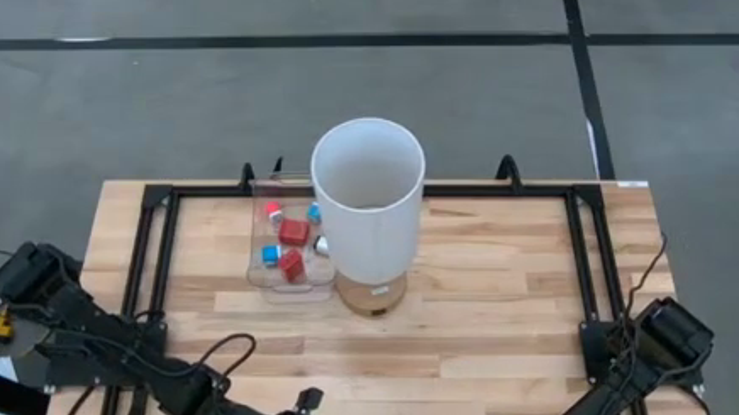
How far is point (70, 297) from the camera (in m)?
0.647
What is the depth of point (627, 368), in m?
0.628
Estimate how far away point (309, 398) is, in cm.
76.8
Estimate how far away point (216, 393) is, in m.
0.697
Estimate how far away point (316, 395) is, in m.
0.770
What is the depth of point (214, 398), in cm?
69.3
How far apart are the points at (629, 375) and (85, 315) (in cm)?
65.1
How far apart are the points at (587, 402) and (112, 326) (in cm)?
58.9
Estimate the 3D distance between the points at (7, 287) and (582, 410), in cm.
71.8
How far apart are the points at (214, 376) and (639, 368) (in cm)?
52.4
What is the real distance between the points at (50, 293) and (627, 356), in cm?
73.1
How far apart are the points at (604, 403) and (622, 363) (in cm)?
5.5
